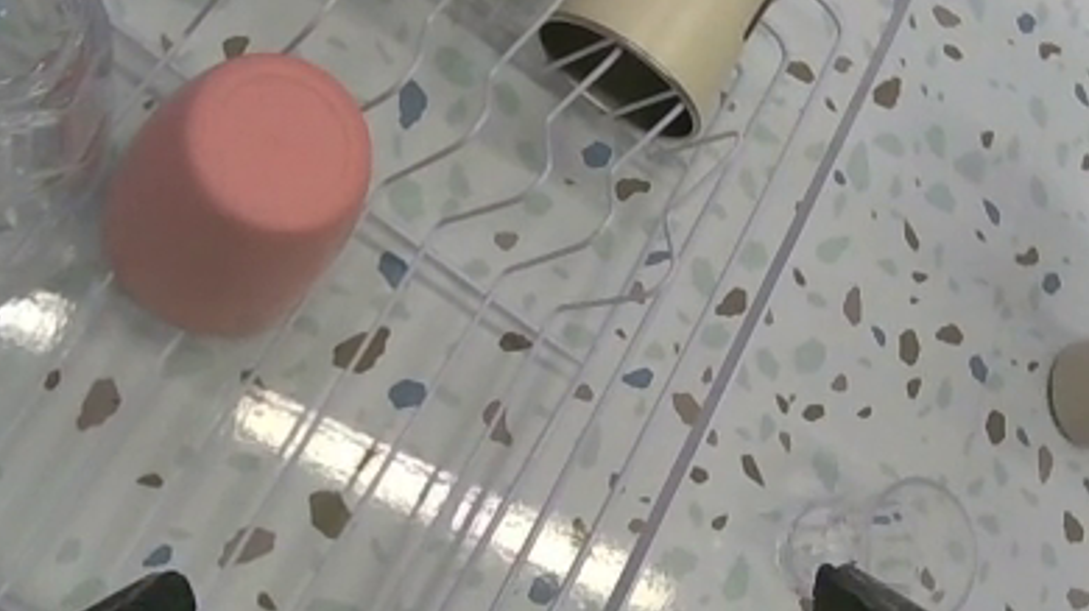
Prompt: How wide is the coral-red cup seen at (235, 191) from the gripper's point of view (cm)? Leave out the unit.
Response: 6.4

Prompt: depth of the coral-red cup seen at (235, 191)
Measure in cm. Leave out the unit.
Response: 29.2

